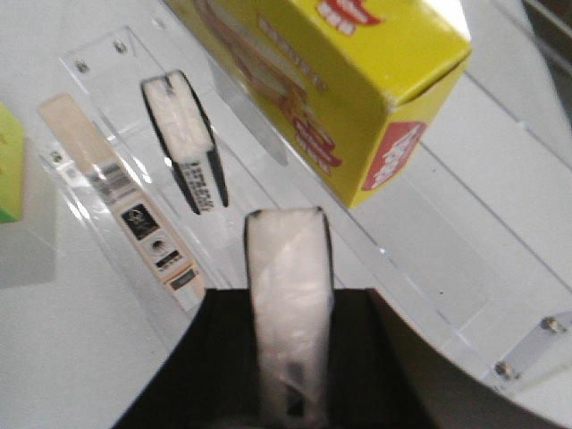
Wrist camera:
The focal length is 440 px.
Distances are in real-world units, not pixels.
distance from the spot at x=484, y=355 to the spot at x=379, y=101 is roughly 11 in
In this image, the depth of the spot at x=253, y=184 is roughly 15 in.
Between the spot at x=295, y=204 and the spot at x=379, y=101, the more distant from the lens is the spot at x=295, y=204.
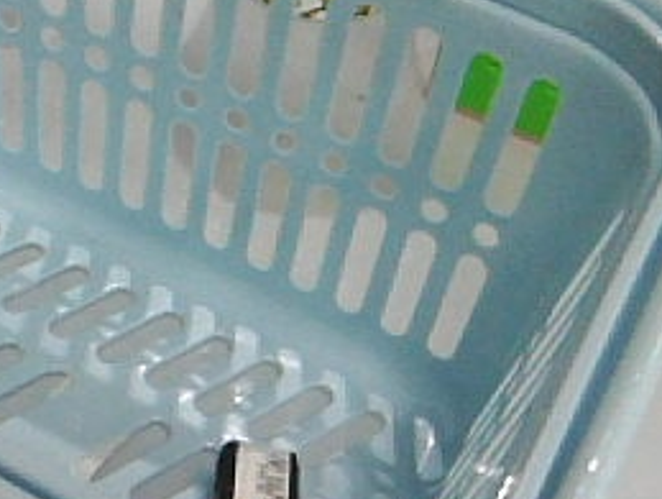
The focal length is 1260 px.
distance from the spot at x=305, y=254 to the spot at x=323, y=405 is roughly 2 in
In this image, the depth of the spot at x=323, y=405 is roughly 19 in.
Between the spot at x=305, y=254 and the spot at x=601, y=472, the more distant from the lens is the spot at x=305, y=254.
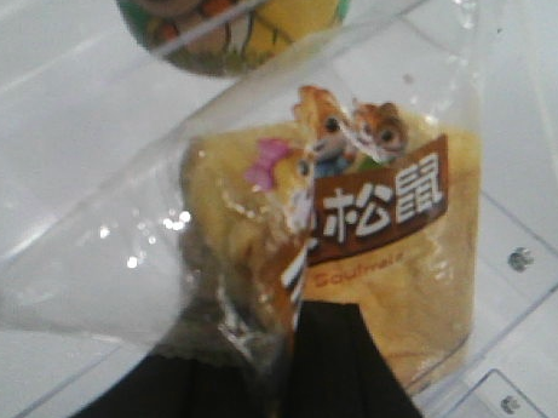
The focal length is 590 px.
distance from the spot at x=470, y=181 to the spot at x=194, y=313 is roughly 3 in
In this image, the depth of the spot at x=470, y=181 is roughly 6 in.
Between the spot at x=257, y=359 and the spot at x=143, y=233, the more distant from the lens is the spot at x=143, y=233.
